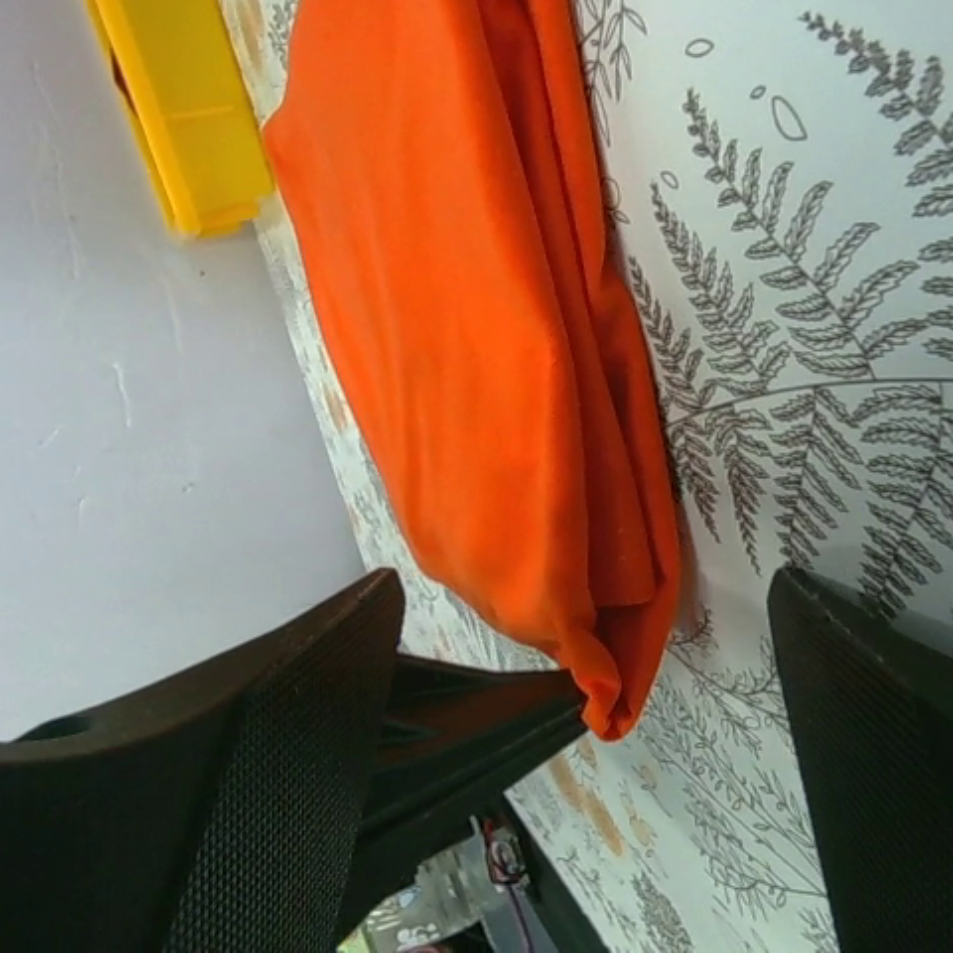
How much farther forward along the tool axis is the orange cloth located at (429, 139) than the fingertips? Tell me briefly.
Approximately 7.7 cm.
Do we move right or left to line up with the orange cloth located at (429, 139)? Answer in a sentence.
The answer is left.
